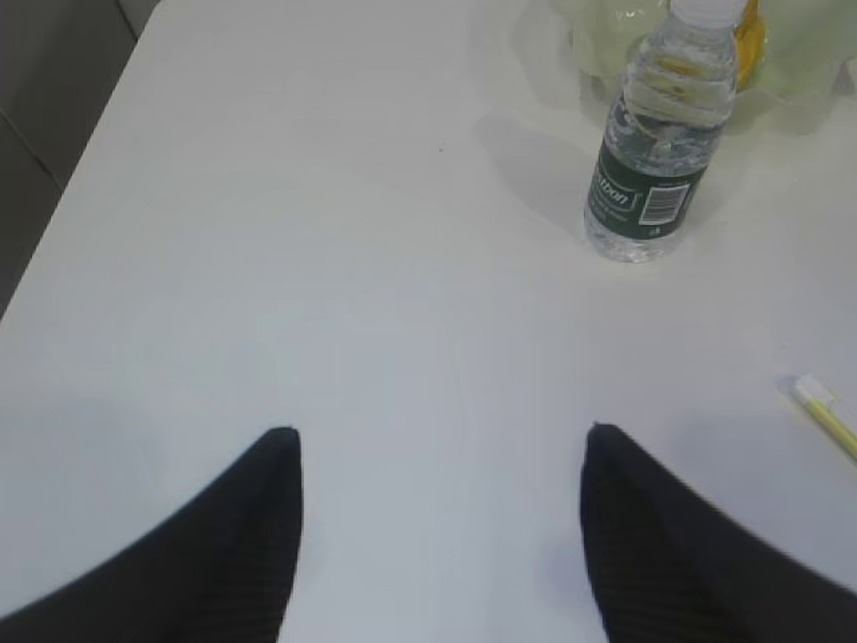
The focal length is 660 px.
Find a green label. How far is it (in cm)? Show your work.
Position in the image: (638, 206)
Opposite edges: (592, 185), (687, 208)
Size in the image = sqrt((687 - 592)^2 + (208 - 185)^2) = 98 px
Actual size ≈ 5.4 cm
Depth = focal length * actual size / size in the image = 660 * 5.4 / 98 = 36.4 cm
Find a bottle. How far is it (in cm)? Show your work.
Position in the image: (671, 110)
Opposite edges: (613, 103), (717, 145)
Size in the image = sqrt((717 - 613)^2 + (145 - 103)^2) = 112 px
Actual size ≈ 5.6 cm
Depth = focal length * actual size / size in the image = 660 * 5.6 / 112 = 33.0 cm
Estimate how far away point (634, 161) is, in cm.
34.5
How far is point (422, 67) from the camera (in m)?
0.519
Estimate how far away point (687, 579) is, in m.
0.076
